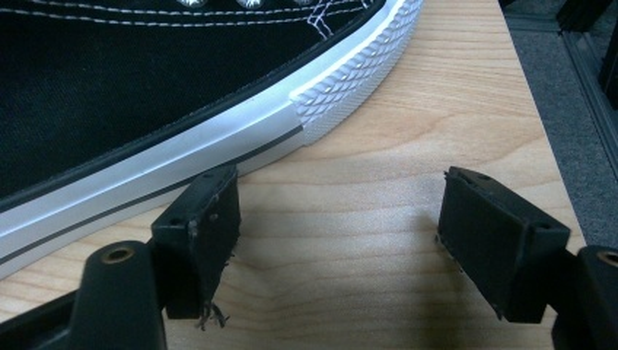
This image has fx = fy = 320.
Input: Is pixel x=494, y=78 or is pixel x=142, y=225 the farther one from the camera?
Output: pixel x=494, y=78
Input: Estimate how far from the lens pixel x=502, y=148 is.
Output: 12.1 cm
Input: Where along the depth axis is the white sole seen at x=146, y=168, counting from the camera?
Output: 9.1 cm
